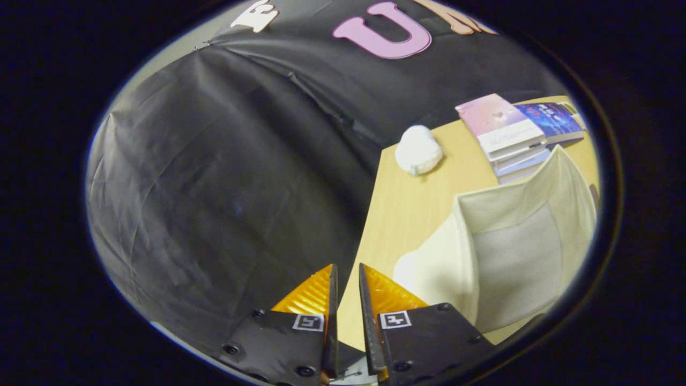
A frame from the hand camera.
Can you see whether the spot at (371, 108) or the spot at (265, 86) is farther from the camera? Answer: spot at (371, 108)
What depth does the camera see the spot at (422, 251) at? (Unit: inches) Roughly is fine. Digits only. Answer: 14
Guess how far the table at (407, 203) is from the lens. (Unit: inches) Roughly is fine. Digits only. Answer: 20
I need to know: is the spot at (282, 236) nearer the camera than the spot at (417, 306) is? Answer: Nope.
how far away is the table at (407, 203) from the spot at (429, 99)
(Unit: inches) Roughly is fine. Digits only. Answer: 21
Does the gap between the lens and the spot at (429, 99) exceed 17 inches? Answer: Yep.
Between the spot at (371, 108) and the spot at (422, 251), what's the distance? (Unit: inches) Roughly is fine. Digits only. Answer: 27
